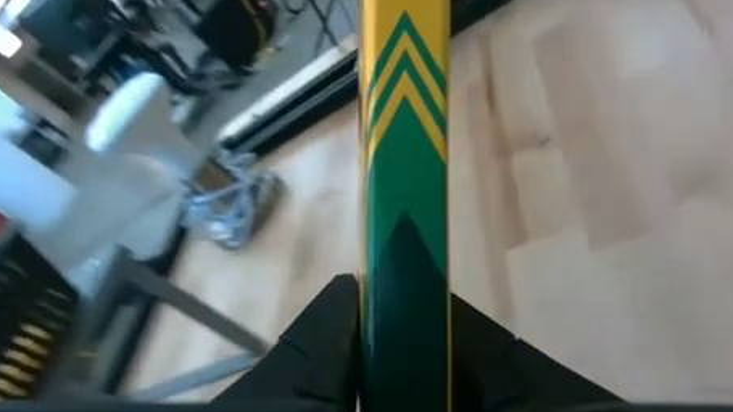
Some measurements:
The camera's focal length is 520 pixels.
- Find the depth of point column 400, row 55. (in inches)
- Point column 400, row 55 sits about 2.7 in away.
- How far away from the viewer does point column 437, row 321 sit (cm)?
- 6.9 cm, roughly.
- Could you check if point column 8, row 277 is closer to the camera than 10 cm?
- no
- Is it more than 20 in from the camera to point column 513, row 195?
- no
